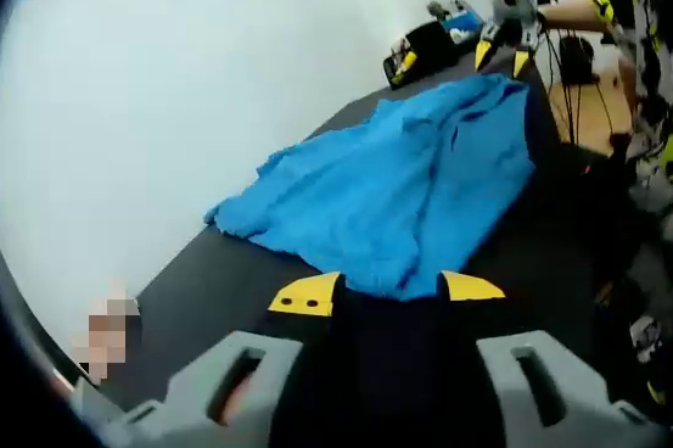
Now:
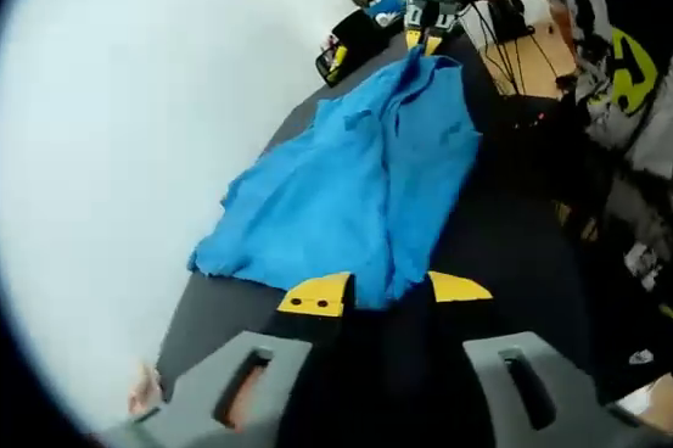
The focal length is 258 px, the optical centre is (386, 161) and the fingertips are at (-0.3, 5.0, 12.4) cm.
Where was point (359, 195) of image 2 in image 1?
[399, 194]
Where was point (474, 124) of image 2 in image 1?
[529, 154]
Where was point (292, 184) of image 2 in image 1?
[334, 169]
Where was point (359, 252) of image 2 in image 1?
[387, 246]
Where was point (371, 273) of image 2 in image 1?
[391, 268]
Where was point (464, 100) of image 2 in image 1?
[524, 128]
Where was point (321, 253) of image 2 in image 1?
[348, 238]
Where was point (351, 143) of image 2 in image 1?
[403, 145]
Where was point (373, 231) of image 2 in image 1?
[405, 230]
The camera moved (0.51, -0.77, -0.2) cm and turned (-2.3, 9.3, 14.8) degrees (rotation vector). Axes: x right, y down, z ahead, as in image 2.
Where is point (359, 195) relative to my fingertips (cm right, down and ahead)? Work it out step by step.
Same point in image 1: (399, 194)
Lens distortion: small
Corrected for the turn = (399, 194) rotated by (2.3, -9.3, -14.8) degrees = (364, 185)
Shift in y = 185 - 195 = -10 px
Pixels from centre = 185 - 161 = 24 px
Depth = (focal length * move down - pixels from centre * move ahead) / shift = (258 * (-0.77) - 24 * (-0.2)) / (-10) = (-198.66 - (-4.8)) / (-10) = -193.86 / (-10) = 19.4 cm
Right of the camera = (x - centre x) * depth / focal length = (359 - 386) * 19.4 / 258 = -2.0 cm
Down from the camera = (y - centre y) * depth / focal length = (195 - 161) * 19.4 / 258 = 2.6 cm
From the fingertips = (right, down, depth) - fingertips = (-2.0, 2.6, 19.4) - (-0.3, 5.0, 12.4) = (-1.7, -2.4, 7.0) cm
Between the fingers? no
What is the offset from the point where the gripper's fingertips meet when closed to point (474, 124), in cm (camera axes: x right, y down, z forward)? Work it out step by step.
Same point in image 1: (529, 154)
Lens distortion: too large to triangulate
Depth by eye: about 19.8 cm
Right of the camera: about 7.0 cm
Down from the camera: about -2.9 cm
From the fingertips = (right, down, depth) - fingertips = (7.0, -2.9, 19.8) - (-0.3, 5.0, 12.4) = (7.3, -7.9, 7.4) cm
Between the fingers? no
